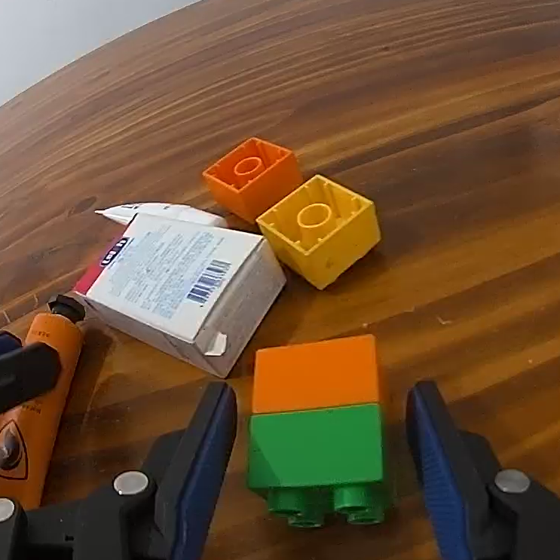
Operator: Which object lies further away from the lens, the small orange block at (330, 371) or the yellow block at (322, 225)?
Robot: the yellow block
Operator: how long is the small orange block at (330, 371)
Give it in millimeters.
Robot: 31 mm
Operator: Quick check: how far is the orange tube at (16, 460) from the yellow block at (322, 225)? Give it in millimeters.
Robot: 143 mm
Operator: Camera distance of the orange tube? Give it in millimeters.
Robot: 134 mm
